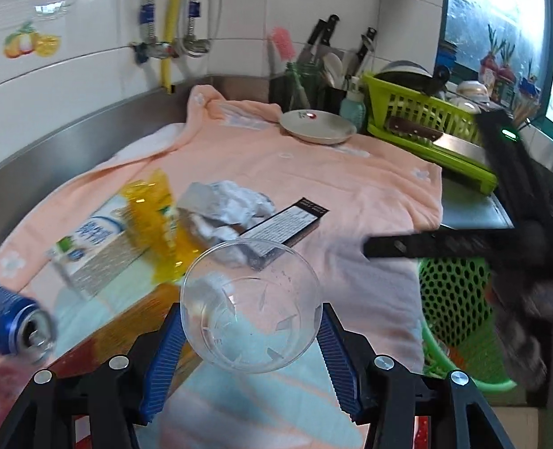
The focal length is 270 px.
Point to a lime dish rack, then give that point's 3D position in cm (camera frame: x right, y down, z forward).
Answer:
(427, 124), at (34.1, -22.4, 51.9)

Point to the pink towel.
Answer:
(338, 183)

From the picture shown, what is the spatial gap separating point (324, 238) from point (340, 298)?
0.089m

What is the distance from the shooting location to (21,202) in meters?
0.254

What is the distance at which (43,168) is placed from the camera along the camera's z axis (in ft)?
0.931

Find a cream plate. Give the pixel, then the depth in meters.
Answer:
(316, 127), 0.639 meters

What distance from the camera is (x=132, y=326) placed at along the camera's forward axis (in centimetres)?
15.0

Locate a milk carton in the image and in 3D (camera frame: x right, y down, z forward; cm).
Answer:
[93,244], at (-17.9, 1.8, 22.7)

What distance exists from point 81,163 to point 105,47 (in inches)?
8.38

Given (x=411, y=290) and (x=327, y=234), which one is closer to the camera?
(x=411, y=290)

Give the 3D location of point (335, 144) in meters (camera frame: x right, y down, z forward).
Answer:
(0.137, -0.182, 0.601)

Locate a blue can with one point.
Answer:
(6, 325)

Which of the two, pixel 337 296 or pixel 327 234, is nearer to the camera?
pixel 337 296

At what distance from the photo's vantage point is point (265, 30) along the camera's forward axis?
0.573m

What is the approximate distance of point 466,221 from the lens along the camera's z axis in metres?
0.438

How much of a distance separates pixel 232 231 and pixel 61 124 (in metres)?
0.332

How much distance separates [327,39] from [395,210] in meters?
0.642

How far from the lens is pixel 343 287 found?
277 mm

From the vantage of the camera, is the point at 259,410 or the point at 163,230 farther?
the point at 163,230

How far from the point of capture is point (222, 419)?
163 mm

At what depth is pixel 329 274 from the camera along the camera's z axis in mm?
290

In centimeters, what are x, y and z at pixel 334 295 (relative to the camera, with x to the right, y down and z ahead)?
(6.0, 7.1, 26.9)

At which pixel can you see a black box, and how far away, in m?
[285,227], 0.316 m
